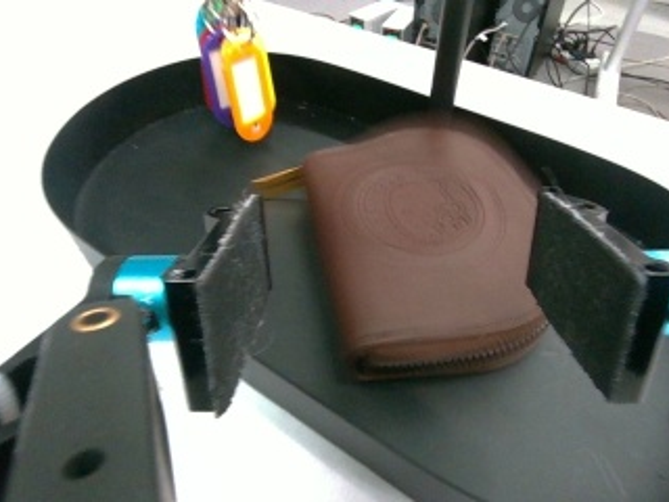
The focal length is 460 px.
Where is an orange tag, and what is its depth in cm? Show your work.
Position in the image: (245, 67)
Endpoints: (238, 32), (261, 139)
Size in pixels = √((261 − 238)² + (139 − 32)²) = 109 px
Real size ≈ 5.0 cm
Depth = focal length × real size ÷ size in pixels = 460 × 5.0 ÷ 109 = 21.1 cm
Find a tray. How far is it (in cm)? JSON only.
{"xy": [513, 434], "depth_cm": 14.5}
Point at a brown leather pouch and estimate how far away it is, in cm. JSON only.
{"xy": [423, 193], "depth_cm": 17.8}
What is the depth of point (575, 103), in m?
0.307
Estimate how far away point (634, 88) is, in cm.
154.0
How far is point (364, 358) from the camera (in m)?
0.144
